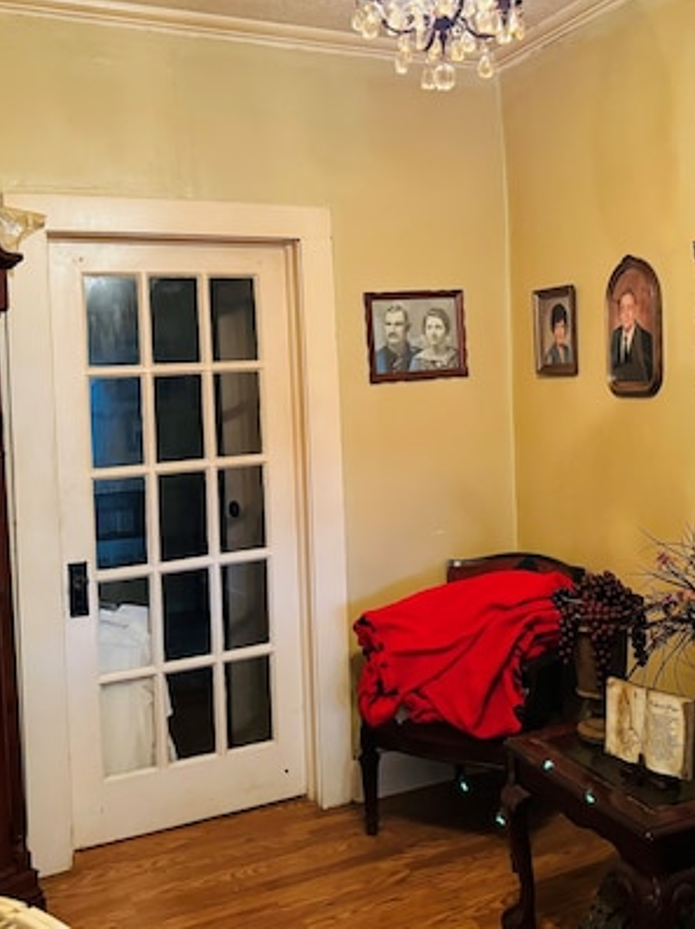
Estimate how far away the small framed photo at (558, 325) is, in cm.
354.3
